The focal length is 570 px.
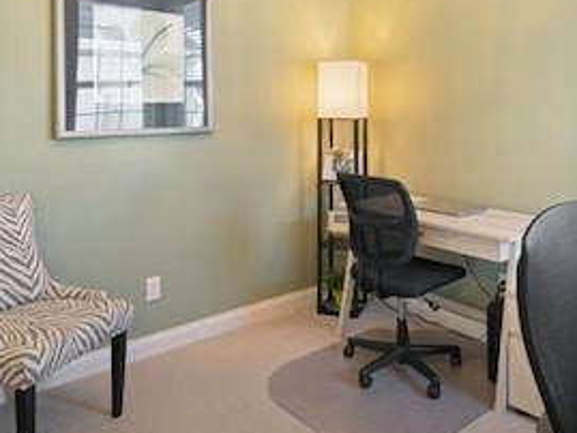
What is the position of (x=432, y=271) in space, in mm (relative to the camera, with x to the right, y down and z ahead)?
(717, 259, 2803)

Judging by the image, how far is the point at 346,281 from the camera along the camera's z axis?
3.25 meters

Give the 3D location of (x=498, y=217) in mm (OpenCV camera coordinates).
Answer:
(1090, 0, 2873)

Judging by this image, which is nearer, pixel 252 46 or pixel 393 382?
pixel 393 382

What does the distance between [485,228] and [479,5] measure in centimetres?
127

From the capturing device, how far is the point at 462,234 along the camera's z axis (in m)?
2.70

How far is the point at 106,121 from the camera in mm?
2889

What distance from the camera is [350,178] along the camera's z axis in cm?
274

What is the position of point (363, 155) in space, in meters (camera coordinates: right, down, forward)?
(0.51, -0.42, 3.75)

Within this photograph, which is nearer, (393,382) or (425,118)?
(393,382)

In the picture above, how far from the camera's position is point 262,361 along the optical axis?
10.2 ft

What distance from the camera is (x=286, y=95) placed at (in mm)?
3577

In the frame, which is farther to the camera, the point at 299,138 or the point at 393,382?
the point at 299,138

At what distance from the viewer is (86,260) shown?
2.96 m

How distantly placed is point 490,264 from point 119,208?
2.03 m

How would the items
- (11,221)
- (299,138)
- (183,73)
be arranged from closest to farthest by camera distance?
(11,221) < (183,73) < (299,138)

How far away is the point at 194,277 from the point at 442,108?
5.70ft

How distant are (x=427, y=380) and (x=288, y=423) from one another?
0.70 meters

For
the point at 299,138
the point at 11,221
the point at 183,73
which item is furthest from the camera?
the point at 299,138

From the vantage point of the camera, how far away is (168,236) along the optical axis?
3215mm

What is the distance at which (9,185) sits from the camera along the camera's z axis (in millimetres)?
2695

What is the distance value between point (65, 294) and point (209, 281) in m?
0.93

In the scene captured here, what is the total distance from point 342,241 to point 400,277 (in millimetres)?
1148
